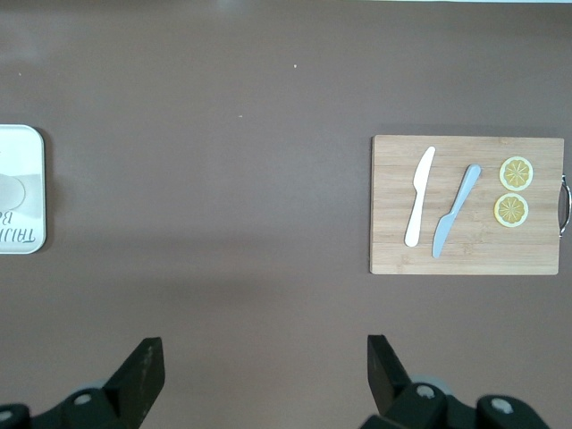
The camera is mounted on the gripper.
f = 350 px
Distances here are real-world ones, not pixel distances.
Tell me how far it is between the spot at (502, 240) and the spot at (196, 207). 53.4 cm.
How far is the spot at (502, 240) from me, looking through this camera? 59.3 cm.
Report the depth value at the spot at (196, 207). 60.0 cm.
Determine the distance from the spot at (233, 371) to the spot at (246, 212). 28.4 cm.
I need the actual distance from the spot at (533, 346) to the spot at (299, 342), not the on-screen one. 42.0 cm.
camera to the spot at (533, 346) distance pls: 61.6 cm.
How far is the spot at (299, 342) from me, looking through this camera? 61.2 cm.
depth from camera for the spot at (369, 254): 60.6 cm.
